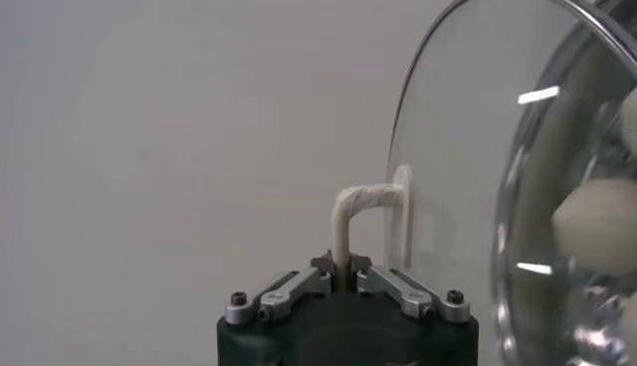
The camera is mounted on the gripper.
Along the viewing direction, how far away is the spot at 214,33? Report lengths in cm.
56.4 cm
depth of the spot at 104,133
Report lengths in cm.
56.4 cm
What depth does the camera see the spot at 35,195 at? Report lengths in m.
0.566 m
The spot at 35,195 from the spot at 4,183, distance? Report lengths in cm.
6.4 cm
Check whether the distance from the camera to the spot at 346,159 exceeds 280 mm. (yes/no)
yes
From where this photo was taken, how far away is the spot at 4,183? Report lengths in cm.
57.3 cm
